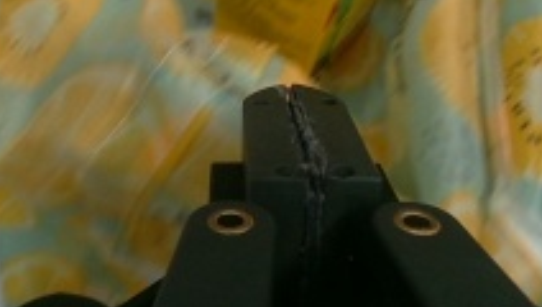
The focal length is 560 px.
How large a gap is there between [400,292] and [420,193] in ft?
0.22

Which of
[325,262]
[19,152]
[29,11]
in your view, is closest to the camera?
[325,262]

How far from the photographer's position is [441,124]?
0.14 metres

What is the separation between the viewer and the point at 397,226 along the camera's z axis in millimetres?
75

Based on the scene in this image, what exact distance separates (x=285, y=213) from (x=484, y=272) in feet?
0.09

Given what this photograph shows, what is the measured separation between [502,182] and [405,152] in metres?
0.02

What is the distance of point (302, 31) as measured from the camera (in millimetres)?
164

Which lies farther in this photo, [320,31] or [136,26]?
[320,31]

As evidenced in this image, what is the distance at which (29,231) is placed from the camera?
171 millimetres

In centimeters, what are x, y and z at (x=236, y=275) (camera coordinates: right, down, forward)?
(-0.4, 1.4, 6.4)

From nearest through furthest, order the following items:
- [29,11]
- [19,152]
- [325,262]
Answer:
1. [325,262]
2. [19,152]
3. [29,11]

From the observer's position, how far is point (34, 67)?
0.433 ft

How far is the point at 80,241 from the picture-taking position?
175mm

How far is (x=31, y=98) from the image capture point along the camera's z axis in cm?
12.6

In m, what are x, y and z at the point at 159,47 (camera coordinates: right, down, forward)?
(-0.024, -0.023, 0.117)

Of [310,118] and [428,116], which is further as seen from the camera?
[428,116]

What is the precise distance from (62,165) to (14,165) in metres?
0.01

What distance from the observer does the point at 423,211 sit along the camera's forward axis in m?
0.08

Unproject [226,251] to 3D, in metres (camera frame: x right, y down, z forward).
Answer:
(-0.005, 0.012, 0.068)

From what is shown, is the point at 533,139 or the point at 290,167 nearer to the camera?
the point at 290,167

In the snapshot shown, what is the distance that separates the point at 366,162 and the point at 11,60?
0.10 metres

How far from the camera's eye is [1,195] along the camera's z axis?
0.561 ft
